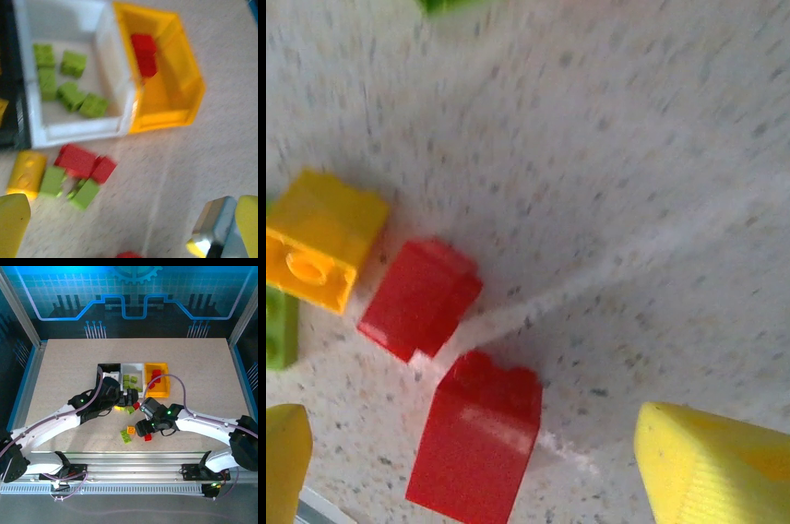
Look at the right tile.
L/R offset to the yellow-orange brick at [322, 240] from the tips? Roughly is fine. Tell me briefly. Roughly 0.04 meters left for the yellow-orange brick at [322, 240].
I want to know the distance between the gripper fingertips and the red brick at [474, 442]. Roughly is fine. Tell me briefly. Roughly 0.03 meters.
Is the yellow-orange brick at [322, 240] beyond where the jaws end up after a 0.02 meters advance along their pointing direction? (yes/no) yes
